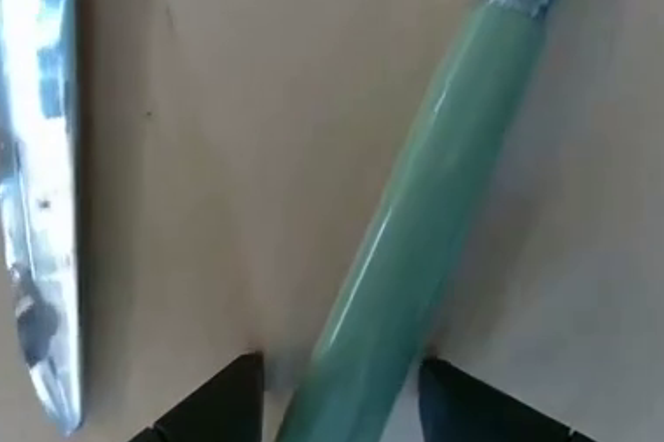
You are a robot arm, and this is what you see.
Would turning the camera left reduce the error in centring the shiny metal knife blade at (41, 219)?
yes

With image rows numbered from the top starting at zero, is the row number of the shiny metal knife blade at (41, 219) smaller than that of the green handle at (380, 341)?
yes

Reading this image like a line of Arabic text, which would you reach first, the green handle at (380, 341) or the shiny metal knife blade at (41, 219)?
the green handle

